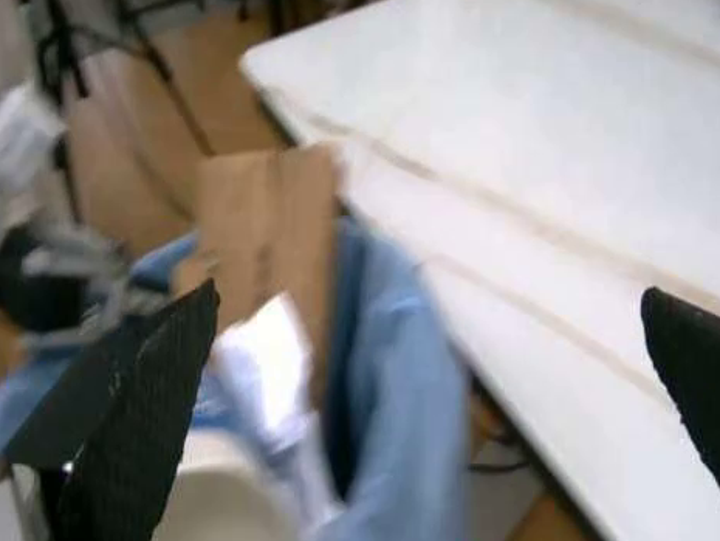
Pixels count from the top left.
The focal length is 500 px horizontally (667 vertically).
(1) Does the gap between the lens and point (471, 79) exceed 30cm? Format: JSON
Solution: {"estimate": true}
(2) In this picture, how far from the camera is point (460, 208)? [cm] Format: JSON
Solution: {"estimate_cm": 44.4}
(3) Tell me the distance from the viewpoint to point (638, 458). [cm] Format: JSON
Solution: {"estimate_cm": 29.6}
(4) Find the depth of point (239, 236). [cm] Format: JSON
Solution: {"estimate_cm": 28.8}
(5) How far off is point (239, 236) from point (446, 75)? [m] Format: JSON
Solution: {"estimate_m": 0.372}
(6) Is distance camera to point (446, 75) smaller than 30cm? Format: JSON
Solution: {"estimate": false}
